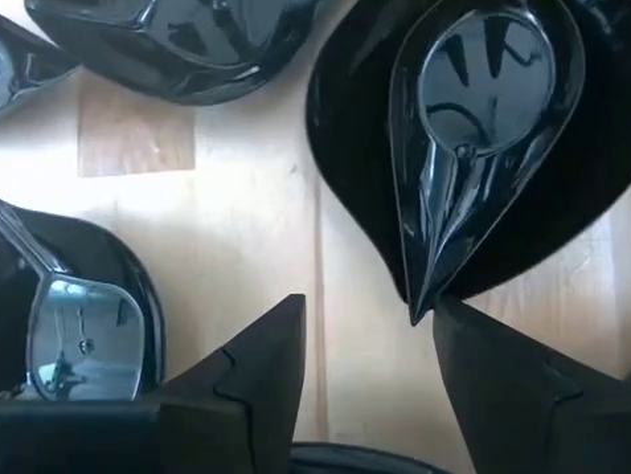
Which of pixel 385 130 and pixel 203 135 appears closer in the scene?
pixel 385 130

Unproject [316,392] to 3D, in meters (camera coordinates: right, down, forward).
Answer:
(0.001, 0.051, 0.142)

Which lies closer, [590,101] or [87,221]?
[590,101]

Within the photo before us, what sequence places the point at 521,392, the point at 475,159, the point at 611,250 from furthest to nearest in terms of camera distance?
1. the point at 611,250
2. the point at 475,159
3. the point at 521,392

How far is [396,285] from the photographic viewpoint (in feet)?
0.37

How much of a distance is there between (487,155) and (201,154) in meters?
0.10

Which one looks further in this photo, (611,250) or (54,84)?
(54,84)

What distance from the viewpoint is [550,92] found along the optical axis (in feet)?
0.32

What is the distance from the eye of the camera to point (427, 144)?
0.328 feet

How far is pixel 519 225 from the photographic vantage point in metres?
0.11

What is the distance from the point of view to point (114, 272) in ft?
0.47

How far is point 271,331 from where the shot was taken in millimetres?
83

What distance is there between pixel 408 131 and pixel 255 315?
3.17 inches

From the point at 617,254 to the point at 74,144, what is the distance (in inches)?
7.39

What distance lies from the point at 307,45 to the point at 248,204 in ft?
0.19

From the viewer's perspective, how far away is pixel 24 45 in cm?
15.0

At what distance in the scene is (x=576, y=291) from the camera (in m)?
0.13

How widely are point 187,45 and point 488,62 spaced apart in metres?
0.08

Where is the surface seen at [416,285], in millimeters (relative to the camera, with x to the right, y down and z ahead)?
(24, 11, 101)

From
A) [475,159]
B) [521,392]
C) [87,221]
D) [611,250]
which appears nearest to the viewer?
[521,392]

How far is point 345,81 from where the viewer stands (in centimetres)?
11.3

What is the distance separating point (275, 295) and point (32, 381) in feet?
0.29

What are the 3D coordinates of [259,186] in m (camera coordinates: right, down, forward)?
(-0.019, -0.017, 0.148)
